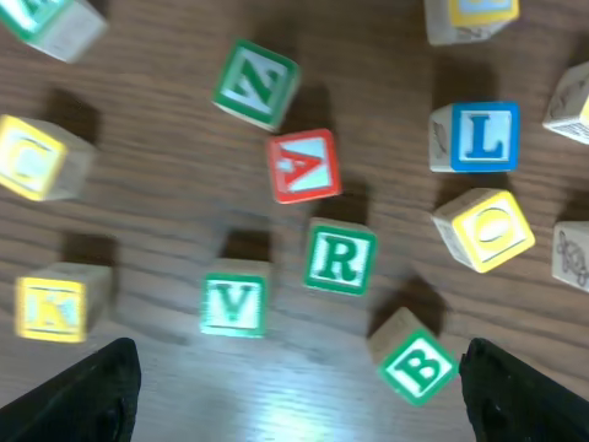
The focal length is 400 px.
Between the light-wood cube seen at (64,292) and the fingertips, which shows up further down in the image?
The fingertips are further down in the image.
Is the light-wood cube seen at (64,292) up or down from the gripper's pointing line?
You'd move down.
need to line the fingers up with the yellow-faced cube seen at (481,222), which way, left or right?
Confirmed: right.
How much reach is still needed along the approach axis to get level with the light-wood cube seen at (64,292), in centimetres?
8.0 centimetres in the pointing direction.
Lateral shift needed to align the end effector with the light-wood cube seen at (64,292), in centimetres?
10.8 centimetres left or so.
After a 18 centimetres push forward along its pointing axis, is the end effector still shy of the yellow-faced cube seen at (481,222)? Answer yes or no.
no
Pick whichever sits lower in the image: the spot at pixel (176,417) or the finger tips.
The spot at pixel (176,417) is lower in the image.
